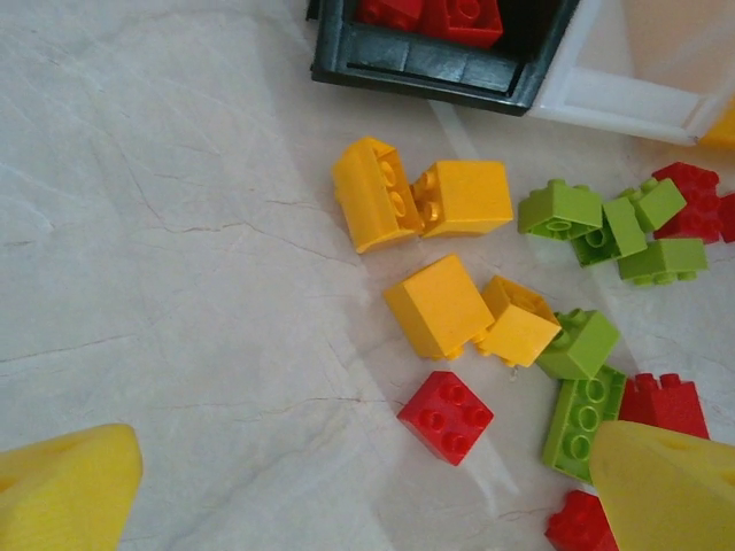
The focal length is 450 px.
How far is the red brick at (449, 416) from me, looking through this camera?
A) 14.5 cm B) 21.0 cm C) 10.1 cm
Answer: B
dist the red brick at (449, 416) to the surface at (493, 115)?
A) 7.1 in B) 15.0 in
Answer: A
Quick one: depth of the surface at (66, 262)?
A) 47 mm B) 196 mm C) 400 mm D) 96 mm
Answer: B
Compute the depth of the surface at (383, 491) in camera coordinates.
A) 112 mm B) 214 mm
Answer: B
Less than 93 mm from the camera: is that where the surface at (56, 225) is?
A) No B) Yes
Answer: A
